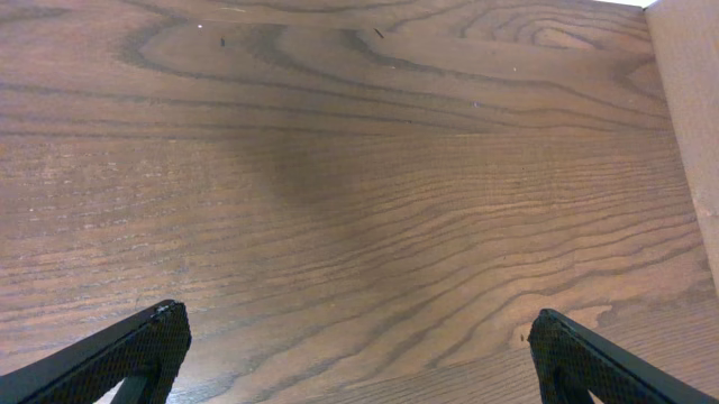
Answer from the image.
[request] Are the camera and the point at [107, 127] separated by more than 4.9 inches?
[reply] Yep
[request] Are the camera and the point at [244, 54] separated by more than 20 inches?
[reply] Nope
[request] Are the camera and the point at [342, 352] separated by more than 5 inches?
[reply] Yep
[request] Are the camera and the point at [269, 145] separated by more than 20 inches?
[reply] Nope
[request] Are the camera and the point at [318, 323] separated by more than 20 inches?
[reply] Nope
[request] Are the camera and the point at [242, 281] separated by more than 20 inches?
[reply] Nope
